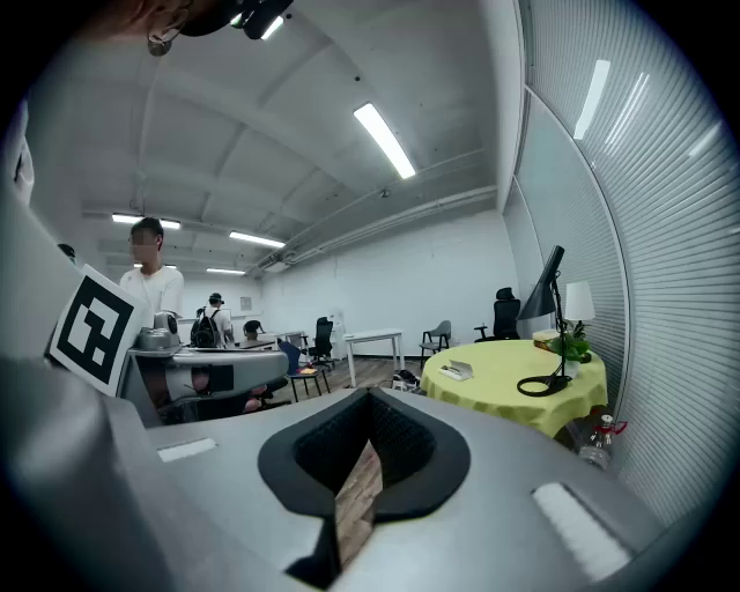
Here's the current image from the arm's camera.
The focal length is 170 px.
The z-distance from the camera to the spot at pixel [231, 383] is 0.1 metres.
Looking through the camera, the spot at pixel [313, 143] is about 2.1 metres away.
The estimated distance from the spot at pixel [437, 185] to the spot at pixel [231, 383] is 3.8 metres.
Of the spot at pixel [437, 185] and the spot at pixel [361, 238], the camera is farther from the spot at pixel [361, 238].
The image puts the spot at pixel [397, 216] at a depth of 3.0 metres.
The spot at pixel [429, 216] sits 3.2 metres from the camera.
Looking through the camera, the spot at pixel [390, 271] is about 3.7 metres away.
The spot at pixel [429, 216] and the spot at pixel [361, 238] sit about 1.7 metres from each other.
